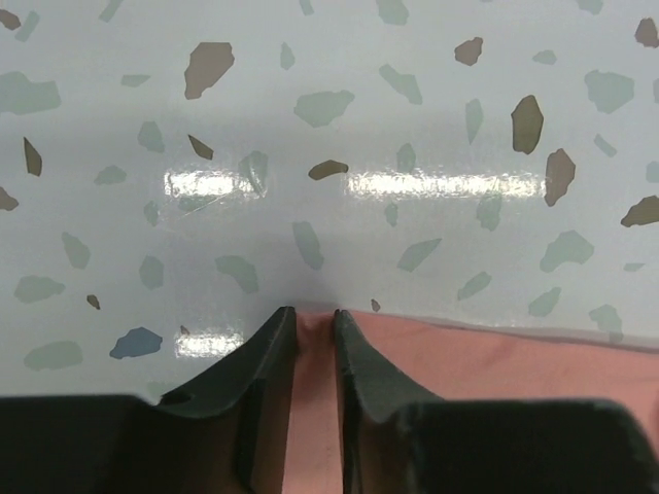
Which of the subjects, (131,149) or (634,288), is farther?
(634,288)

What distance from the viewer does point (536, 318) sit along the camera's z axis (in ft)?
0.519

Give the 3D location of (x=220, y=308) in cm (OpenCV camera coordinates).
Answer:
(-4.3, 2.2, 14.9)

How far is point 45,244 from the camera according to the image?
141 millimetres

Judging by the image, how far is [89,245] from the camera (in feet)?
0.467

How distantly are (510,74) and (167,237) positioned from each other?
0.136 metres

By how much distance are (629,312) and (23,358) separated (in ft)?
0.774

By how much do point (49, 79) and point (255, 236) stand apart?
0.281ft

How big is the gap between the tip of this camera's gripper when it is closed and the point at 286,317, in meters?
0.020

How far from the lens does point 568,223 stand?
0.503 ft

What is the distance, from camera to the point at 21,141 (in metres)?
0.135

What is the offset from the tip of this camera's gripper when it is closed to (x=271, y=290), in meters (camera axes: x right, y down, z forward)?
(-0.016, -0.009, 0.001)

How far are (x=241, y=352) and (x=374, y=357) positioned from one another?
0.033m

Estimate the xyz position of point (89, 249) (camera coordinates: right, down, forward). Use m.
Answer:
(-0.089, 0.000, 0.143)

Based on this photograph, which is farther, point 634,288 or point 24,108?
point 634,288

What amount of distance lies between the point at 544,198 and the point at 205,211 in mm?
126

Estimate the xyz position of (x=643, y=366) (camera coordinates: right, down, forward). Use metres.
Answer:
(0.127, 0.048, 0.165)

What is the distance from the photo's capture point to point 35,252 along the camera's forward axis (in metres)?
0.141

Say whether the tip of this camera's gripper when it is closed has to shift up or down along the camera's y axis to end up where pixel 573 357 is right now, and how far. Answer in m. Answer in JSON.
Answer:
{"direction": "down", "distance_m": 0.019}

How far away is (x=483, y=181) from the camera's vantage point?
0.148m

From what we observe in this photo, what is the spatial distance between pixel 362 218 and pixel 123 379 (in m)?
0.109

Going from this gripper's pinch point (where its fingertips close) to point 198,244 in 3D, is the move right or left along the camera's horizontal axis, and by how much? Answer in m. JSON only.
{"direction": "left", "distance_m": 0.042}

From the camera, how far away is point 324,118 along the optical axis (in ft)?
0.463

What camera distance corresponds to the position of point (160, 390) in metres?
0.153
